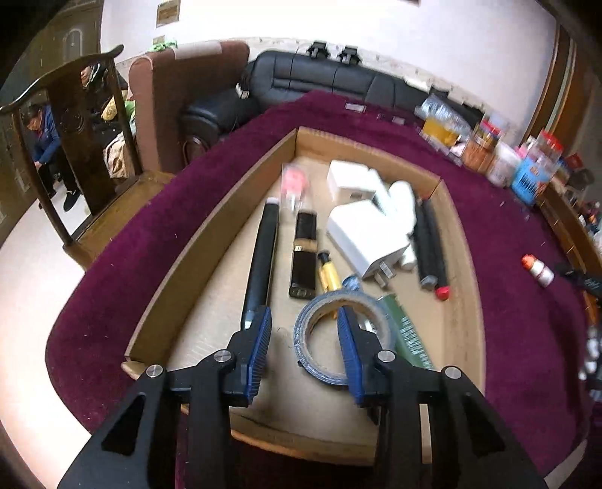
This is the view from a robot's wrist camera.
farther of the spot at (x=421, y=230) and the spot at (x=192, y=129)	spot at (x=192, y=129)
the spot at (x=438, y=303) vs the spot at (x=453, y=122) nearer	spot at (x=438, y=303)
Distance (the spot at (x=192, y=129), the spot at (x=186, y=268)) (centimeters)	117.6
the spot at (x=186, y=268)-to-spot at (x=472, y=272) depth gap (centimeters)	3.4
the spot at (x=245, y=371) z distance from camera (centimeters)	7.2
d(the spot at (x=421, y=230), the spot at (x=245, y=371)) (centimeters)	20.2
